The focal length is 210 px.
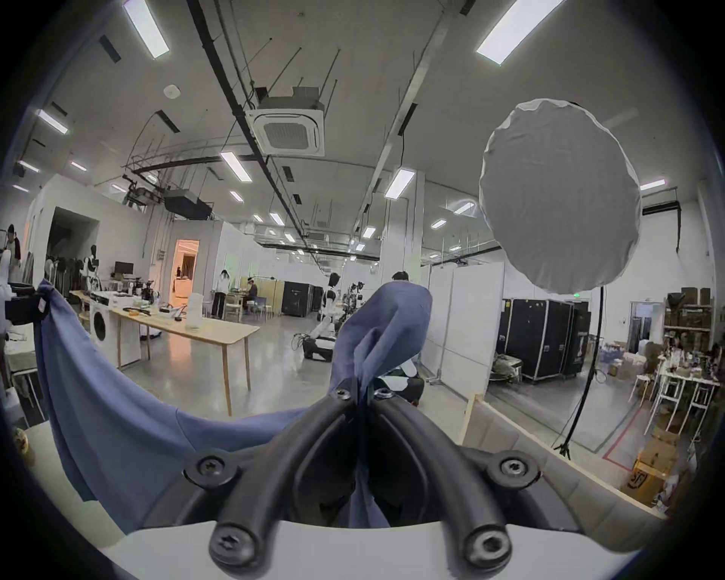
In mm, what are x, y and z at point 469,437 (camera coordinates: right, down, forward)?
(511, 698, 785)

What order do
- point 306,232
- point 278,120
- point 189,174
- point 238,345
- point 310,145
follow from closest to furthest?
point 278,120, point 310,145, point 238,345, point 189,174, point 306,232

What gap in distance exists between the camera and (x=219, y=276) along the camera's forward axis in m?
5.56

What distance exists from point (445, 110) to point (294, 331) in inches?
253.09

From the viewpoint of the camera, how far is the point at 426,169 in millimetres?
5589

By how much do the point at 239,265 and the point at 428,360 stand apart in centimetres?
701.1

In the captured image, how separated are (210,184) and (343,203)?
17.135 feet

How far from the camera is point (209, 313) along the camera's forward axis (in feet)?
18.29

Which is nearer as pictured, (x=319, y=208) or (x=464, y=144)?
(x=464, y=144)

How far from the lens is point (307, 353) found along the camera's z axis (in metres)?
3.57

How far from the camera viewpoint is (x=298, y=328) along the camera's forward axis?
608.4 cm

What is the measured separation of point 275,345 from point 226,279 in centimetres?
308.8

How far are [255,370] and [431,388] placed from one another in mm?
2581

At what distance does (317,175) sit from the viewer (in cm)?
642.7

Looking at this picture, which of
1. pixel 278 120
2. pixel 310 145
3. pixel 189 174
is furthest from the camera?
pixel 189 174

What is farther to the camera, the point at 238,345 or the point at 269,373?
the point at 238,345

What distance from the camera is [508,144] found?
2.208 feet

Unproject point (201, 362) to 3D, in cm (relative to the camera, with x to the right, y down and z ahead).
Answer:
(-238.2, 106.6, 247.5)

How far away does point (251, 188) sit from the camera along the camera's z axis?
6376 millimetres

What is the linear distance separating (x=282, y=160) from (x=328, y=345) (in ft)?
18.72

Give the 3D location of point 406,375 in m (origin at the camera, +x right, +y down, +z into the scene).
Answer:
(0.521, 1.013, 2.414)

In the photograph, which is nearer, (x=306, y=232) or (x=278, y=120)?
(x=278, y=120)

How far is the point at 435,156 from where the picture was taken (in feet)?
15.97
